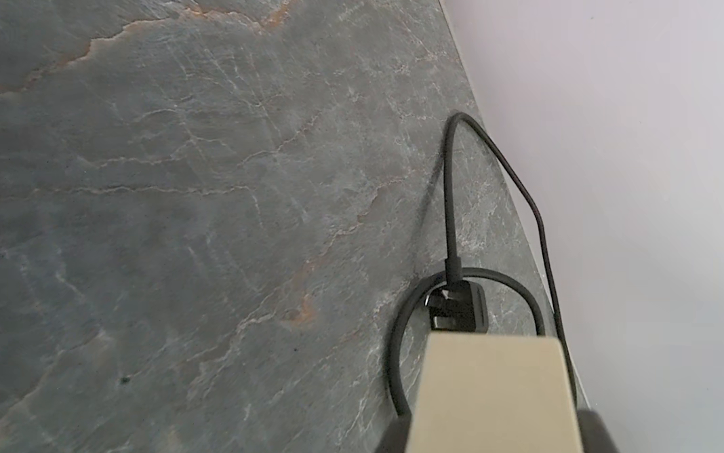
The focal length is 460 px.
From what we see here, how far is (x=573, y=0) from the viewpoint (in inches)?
18.40

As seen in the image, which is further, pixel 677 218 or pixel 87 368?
pixel 677 218

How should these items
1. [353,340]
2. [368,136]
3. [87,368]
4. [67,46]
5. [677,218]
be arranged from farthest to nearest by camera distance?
[677,218]
[368,136]
[353,340]
[67,46]
[87,368]

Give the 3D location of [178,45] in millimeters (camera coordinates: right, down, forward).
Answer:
(-80, -80, 234)

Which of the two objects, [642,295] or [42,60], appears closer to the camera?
[42,60]

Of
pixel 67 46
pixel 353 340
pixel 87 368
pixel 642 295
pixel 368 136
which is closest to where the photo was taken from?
pixel 87 368

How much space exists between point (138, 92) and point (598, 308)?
1.585 ft

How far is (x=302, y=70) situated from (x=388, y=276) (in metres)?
0.129

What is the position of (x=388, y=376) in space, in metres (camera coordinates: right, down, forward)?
(0.018, 0.076, 0.265)

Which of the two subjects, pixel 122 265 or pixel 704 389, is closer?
pixel 122 265

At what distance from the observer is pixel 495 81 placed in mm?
534

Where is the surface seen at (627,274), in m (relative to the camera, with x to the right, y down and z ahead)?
(0.302, 0.054, 0.472)

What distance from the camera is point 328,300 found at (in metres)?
0.251

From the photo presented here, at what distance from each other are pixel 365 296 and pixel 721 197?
0.398 m

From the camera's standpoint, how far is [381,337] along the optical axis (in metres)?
0.271

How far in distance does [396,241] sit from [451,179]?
3.57 inches

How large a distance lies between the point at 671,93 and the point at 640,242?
15.8cm

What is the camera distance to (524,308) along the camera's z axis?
412 millimetres

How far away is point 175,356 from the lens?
7.64 inches

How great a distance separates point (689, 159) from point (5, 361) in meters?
0.521

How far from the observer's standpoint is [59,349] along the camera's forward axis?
17.3 centimetres

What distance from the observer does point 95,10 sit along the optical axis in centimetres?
21.1

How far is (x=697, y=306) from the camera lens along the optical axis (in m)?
0.432
